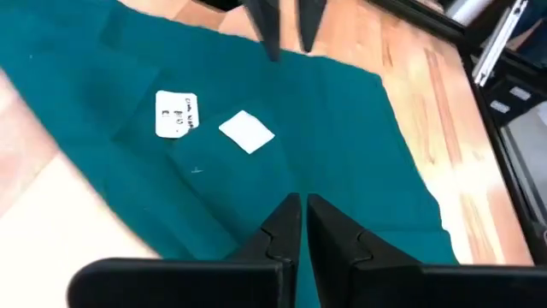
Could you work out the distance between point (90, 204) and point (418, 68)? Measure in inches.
Just about 19in.
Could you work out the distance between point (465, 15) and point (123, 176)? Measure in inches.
Just about 27in.
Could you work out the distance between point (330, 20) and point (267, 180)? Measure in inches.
Just about 13in.
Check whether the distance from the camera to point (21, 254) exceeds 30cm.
nope
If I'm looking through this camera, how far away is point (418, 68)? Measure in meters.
I'd estimate 0.46m.
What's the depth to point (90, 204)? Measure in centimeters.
That's 18cm.
